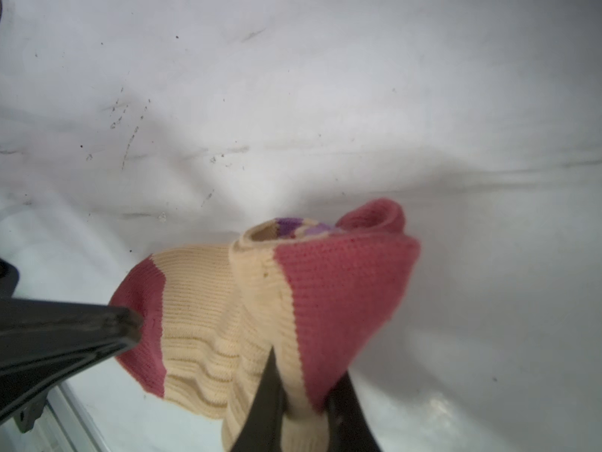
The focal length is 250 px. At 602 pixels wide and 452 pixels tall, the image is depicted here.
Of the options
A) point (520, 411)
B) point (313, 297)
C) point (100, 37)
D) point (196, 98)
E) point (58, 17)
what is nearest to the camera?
point (313, 297)

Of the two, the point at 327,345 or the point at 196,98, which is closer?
the point at 327,345

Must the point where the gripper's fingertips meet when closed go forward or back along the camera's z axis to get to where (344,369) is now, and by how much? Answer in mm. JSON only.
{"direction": "back", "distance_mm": 26}

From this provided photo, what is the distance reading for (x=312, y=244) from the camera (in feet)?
0.211

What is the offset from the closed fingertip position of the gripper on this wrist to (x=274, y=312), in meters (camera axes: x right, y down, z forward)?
(-0.007, -0.023, -0.023)

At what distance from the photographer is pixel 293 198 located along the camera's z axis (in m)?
0.114

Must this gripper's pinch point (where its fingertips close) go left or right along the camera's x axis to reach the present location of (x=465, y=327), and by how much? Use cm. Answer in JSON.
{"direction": "right", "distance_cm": 5.9}

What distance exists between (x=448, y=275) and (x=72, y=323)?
0.127m

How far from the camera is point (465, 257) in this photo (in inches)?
3.49

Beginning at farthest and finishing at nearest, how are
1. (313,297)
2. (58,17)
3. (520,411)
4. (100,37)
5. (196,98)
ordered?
1. (58,17)
2. (100,37)
3. (196,98)
4. (520,411)
5. (313,297)

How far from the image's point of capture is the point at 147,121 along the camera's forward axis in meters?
0.154

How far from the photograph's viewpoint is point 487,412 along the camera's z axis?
9.2 cm

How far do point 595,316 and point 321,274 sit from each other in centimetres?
8.5

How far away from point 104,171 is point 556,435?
0.257m

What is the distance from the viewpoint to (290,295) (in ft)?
0.221

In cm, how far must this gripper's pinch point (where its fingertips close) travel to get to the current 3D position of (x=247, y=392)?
2.4

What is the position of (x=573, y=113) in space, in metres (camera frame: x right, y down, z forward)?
(0.082, -0.031, 0.073)

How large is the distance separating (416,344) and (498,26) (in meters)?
0.107

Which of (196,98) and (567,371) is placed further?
(196,98)

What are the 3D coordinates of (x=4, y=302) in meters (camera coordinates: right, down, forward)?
(-0.090, 0.022, 0.078)

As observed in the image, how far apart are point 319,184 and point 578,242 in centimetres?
8.5

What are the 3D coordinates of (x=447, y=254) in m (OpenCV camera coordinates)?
(0.053, 0.009, 0.091)

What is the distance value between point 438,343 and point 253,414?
71 mm

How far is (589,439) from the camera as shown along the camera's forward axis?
0.262 feet

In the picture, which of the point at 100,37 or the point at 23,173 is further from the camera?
the point at 23,173

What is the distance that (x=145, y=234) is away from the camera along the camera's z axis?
16.1 centimetres

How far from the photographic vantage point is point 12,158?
0.236 metres
